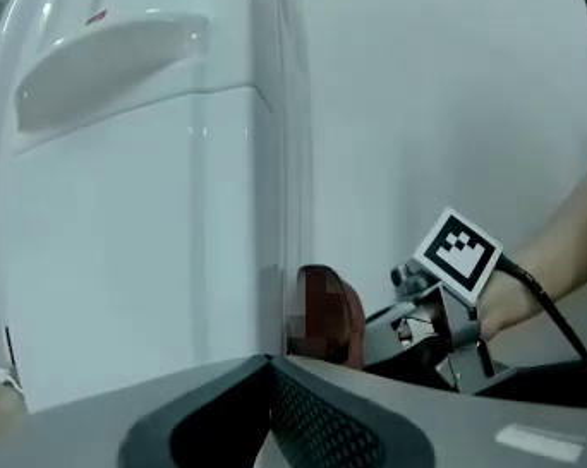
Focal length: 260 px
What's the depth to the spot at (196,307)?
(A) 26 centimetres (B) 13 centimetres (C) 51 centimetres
B
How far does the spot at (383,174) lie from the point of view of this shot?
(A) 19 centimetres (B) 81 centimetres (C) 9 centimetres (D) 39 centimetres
D
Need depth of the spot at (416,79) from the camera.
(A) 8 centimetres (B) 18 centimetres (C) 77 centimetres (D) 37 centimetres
D
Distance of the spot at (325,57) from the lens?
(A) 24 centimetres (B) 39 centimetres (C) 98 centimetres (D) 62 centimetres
B
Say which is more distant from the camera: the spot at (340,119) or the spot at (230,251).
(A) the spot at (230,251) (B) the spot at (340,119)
B
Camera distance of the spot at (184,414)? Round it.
6 centimetres
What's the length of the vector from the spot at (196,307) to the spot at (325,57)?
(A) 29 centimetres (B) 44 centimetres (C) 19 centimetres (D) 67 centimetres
B
